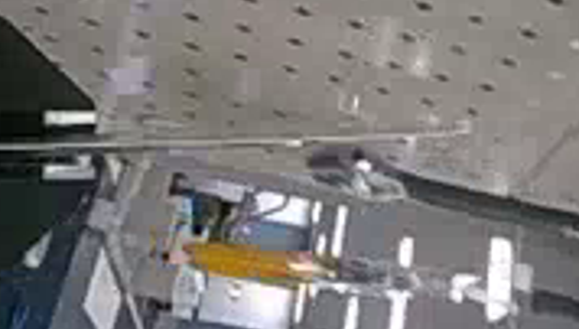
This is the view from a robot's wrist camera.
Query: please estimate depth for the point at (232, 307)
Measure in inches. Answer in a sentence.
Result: The depth of the point at (232, 307) is 236.8 in.
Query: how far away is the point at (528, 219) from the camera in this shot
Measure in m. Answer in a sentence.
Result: The camera sees the point at (528, 219) at a depth of 0.345 m.
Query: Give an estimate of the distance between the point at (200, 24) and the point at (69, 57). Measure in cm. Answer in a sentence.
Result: From the point at (200, 24) to the point at (69, 57) it is 10.8 cm.
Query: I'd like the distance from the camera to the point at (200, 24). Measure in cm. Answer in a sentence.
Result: The point at (200, 24) sits 40.5 cm from the camera.
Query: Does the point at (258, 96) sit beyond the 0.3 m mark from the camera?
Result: yes
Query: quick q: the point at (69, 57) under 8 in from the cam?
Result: no
